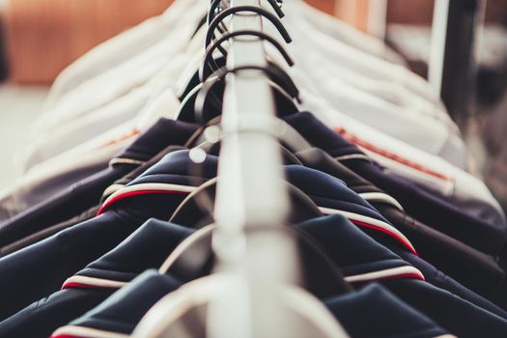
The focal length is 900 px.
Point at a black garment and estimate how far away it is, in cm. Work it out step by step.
Position in the image: (419, 233)
Edges: (305, 150), (498, 285)
Span in pixels = √((498 − 305)² + (285 − 150)²) = 236 px
True span ≈ 20.6 cm
Depth = focal length × true span ÷ span in pixels = 900 × 20.6 ÷ 236 = 78.6 cm
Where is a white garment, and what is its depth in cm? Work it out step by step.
Position in the image: (412, 163)
Edges: (302, 96), (503, 215)
Span in pixels = √((503 − 302)² + (215 − 96)²) = 234 px
True span ≈ 23.0 cm
Depth = focal length × true span ÷ span in pixels = 900 × 23.0 ÷ 234 = 88.5 cm
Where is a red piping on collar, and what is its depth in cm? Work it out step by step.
Position in the image: (389, 154)
Edges: (334, 128), (452, 181)
Span in pixels = √((452 − 334)² + (181 − 128)²) = 129 px
True span ≈ 12.6 cm
Depth = focal length × true span ÷ span in pixels = 900 × 12.6 ÷ 129 = 87.9 cm
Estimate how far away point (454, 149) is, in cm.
101.7
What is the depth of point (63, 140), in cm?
99.9
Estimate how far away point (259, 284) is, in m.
0.500
